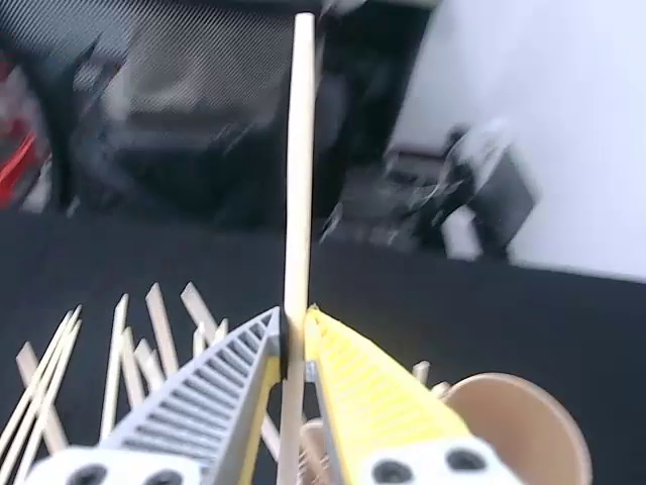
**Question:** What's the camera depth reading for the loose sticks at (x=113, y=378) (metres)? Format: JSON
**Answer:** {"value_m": 0.411}

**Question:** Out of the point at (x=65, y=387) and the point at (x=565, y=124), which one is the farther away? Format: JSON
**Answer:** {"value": "point at (x=565, y=124)"}

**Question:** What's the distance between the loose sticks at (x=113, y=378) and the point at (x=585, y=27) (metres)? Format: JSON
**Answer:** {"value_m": 1.231}

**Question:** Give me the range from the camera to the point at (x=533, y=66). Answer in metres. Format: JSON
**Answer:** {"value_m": 1.292}

